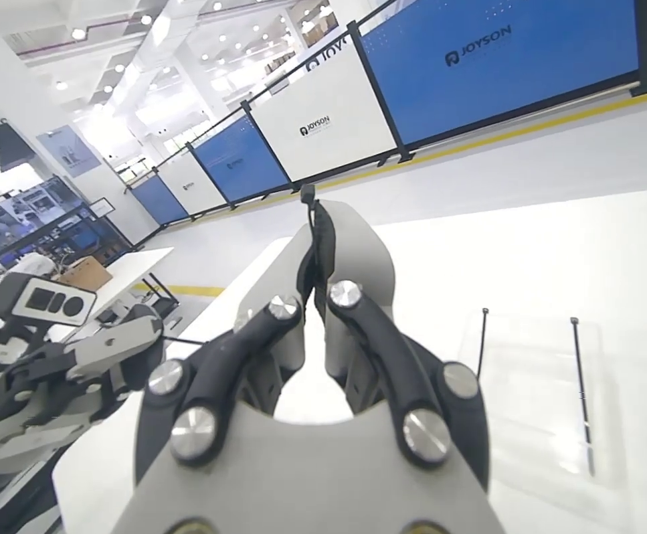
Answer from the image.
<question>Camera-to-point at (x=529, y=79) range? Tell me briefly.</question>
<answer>Somewhere near 153cm.</answer>
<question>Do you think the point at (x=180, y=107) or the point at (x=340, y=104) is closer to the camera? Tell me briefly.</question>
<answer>Looks like the point at (x=340, y=104).</answer>
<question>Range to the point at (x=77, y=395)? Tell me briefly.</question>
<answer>Around 22cm.</answer>
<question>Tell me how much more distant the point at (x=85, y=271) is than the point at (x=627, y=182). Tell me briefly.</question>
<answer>Just about 68cm.</answer>
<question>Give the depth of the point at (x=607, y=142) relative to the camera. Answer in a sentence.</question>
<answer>That's 132cm.</answer>
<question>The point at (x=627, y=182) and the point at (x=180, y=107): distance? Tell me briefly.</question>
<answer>Around 595cm.</answer>
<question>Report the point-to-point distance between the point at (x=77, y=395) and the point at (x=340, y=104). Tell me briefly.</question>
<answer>About 251cm apart.</answer>
